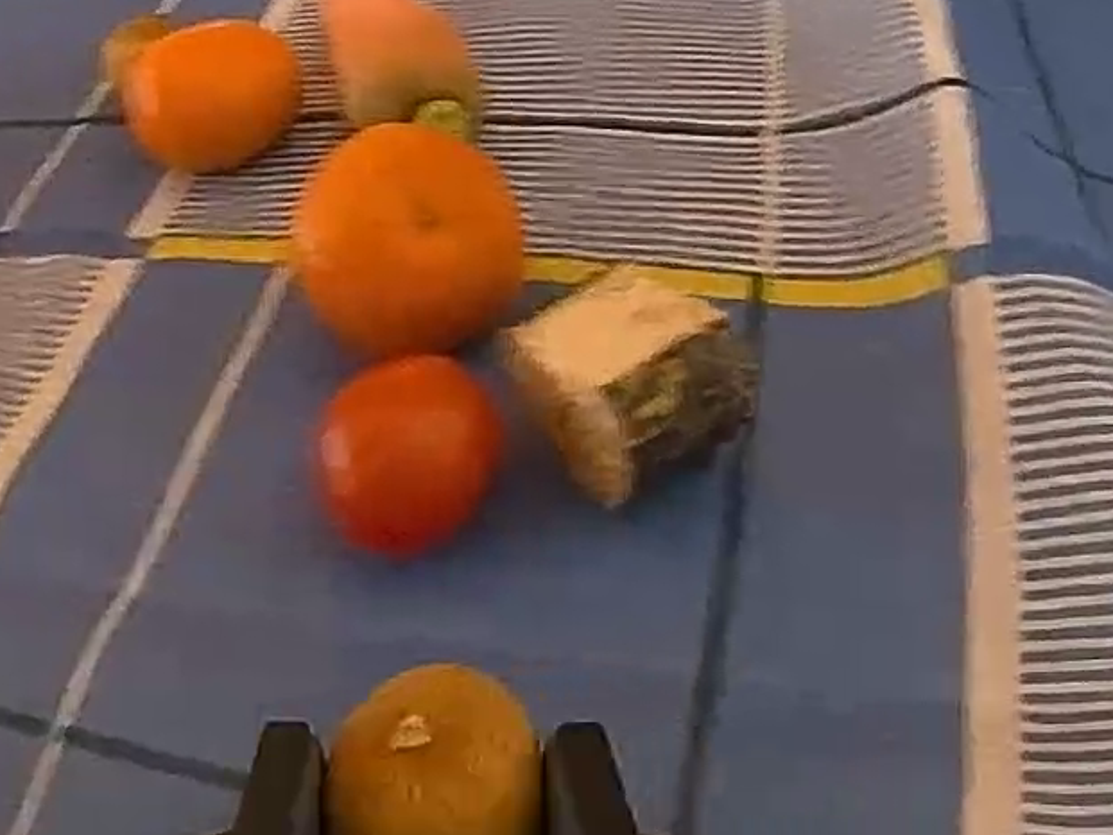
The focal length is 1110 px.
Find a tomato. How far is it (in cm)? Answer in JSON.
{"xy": [409, 443], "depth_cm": 15.8}
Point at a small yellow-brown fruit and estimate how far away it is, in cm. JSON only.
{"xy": [438, 766], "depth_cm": 11.2}
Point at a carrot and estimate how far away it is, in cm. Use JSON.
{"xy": [398, 54], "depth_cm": 21.6}
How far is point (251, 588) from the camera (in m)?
0.172
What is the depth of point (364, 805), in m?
0.111
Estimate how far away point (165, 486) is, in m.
0.188
